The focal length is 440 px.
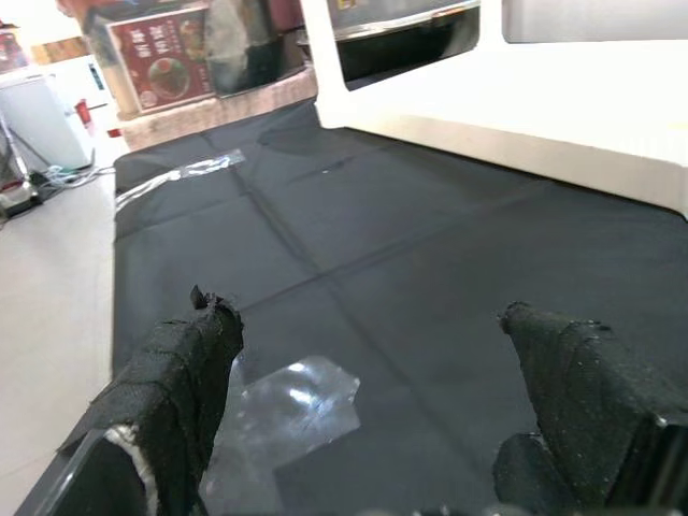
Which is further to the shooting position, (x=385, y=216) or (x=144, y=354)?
(x=385, y=216)

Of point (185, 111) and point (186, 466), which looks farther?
point (185, 111)

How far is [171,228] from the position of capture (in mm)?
433

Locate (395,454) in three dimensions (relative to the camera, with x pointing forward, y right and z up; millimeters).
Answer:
(188, 20, -83)

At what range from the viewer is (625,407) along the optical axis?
0.064m

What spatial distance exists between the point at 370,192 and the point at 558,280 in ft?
0.662

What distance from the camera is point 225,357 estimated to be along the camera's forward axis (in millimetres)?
94

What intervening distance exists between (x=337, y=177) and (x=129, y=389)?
0.412 metres

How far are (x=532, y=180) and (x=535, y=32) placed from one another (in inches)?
25.45

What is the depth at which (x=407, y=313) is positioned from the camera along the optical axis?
263 millimetres

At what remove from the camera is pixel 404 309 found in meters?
0.267

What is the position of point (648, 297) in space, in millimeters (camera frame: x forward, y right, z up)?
(237, 163, -19)

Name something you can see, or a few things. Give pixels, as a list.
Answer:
- clear plastic scrap [285,404]

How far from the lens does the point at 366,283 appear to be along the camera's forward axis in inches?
11.69

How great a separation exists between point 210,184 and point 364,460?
411 mm

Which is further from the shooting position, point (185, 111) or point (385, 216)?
point (185, 111)

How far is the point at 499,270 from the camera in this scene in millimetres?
281

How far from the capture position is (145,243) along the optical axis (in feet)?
1.362
